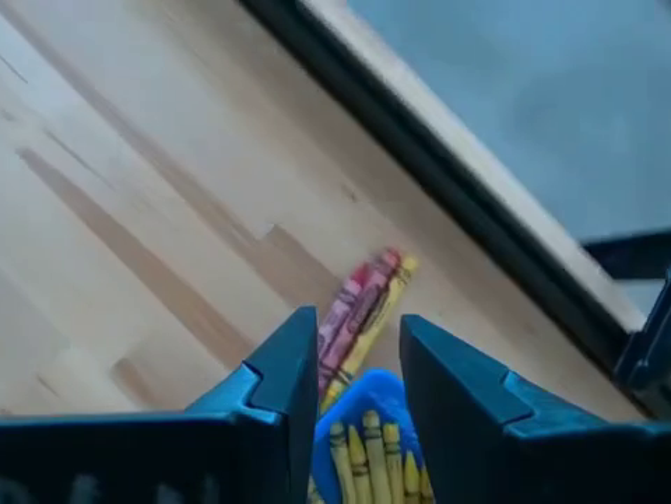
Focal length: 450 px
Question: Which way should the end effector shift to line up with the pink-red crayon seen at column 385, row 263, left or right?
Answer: right

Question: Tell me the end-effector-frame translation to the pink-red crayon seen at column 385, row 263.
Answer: right 0.8 inches, then down 1.4 inches, then forward 5.1 inches

